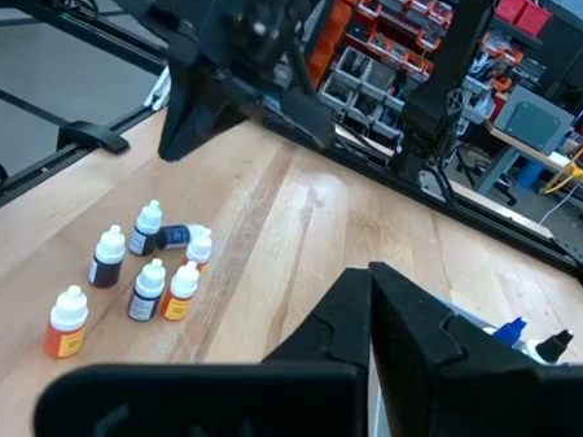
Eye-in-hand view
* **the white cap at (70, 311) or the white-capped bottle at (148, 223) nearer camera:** the white cap
